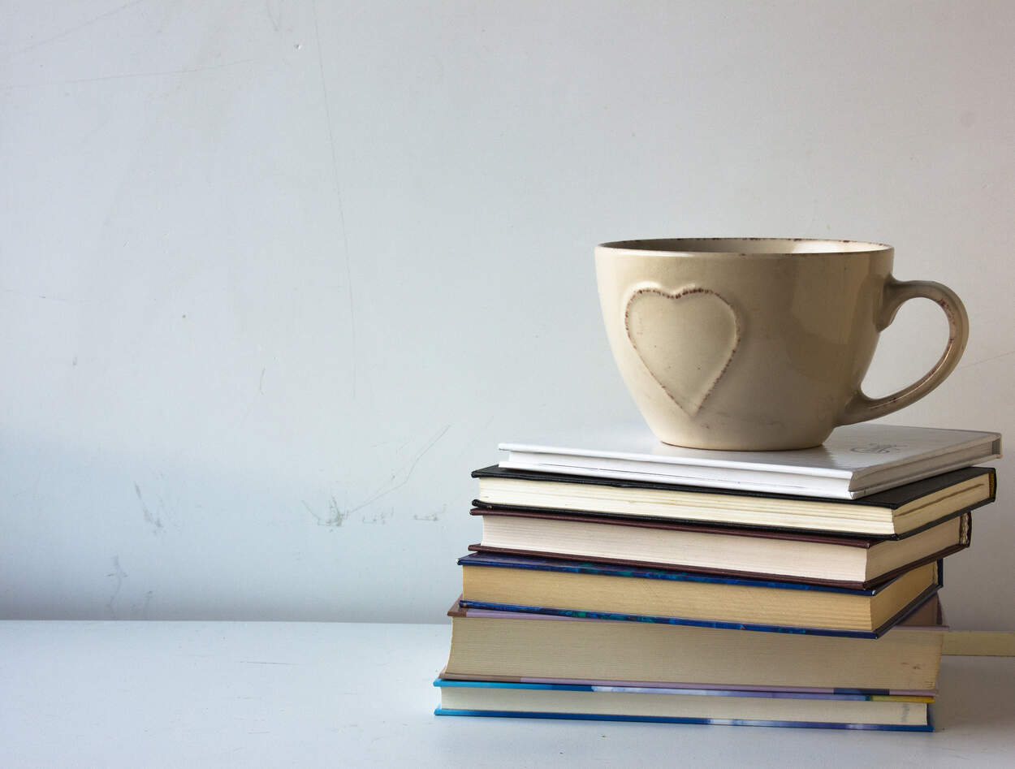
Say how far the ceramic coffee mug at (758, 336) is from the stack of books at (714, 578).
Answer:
9.6 cm.
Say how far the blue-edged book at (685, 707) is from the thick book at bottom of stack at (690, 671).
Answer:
1.5 cm.
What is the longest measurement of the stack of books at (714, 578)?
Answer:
21.0 cm.
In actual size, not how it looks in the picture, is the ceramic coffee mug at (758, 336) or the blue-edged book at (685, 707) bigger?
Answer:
The blue-edged book.
